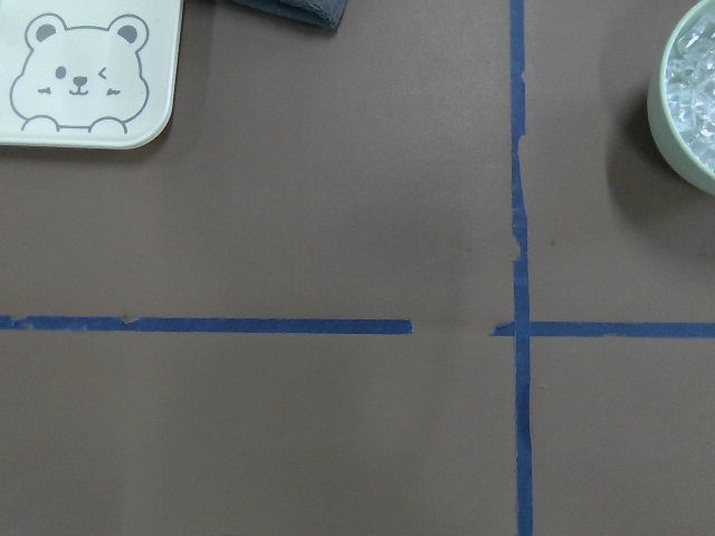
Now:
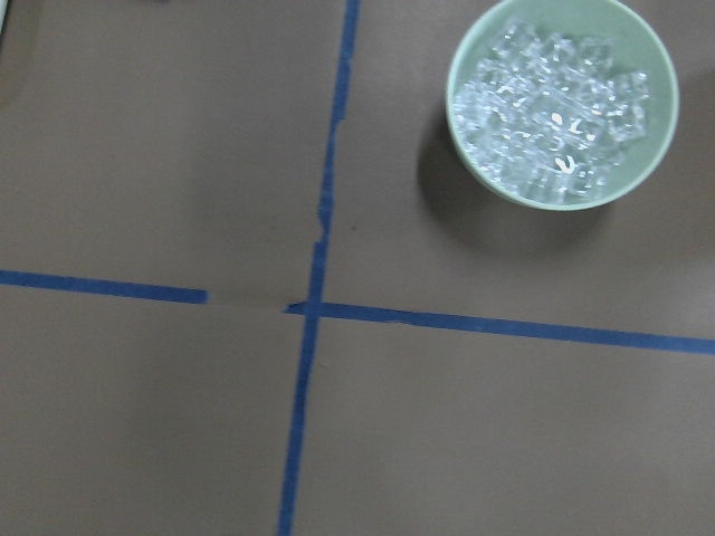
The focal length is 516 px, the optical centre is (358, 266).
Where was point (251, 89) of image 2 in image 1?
[429, 116]
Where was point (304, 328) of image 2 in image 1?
[516, 350]
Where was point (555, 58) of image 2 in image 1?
out of view
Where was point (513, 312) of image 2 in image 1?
out of view
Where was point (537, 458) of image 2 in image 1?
out of view
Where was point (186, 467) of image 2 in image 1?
[412, 505]
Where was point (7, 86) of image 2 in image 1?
[186, 139]
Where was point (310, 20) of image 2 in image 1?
[477, 42]
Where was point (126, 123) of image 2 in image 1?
[309, 162]
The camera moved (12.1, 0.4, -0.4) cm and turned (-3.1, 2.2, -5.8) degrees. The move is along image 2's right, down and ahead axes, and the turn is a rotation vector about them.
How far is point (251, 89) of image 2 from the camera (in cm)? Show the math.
In image 1: (429, 116)
Lens distortion: small
Without the rotation = (429, 116) rotated by (3.1, -2.2, 5.8) degrees = (426, 93)
Shift in x = 426 - 251 = 175 px
Pixels from centre = 426 - 358 = 68 px
Depth = (focal length * move right - pixels from centre * move ahead) / shift = (516 * 12.1 - 68 * (-0.4)) / 175 = (6243.6 - (-27.2)) / 175 = 6270.8 / 175 = 35.8 cm
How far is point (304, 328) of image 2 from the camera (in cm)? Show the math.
In image 1: (516, 350)
Lens distortion: small
Without the rotation = (516, 350) rotated by (3.1, -2.2, 5.8) degrees = (486, 335)
Shift in x = 486 - 304 = 182 px
Pixels from centre = 486 - 358 = 128 px
Depth = (focal length * move right - pixels from centre * move ahead) / shift = (516 * 12.1 - 128 * (-0.4)) / 182 = (6243.6 - (-51.2)) / 182 = 6294.8 / 182 = 34.6 cm
